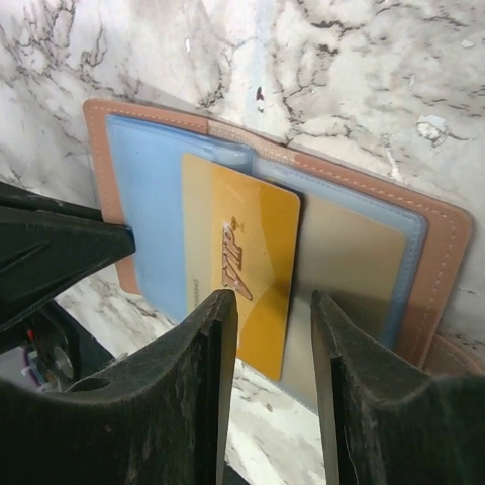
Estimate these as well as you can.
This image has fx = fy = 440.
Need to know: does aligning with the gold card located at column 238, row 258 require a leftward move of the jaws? yep
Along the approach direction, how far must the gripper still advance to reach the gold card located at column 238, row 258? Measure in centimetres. 2.3 centimetres
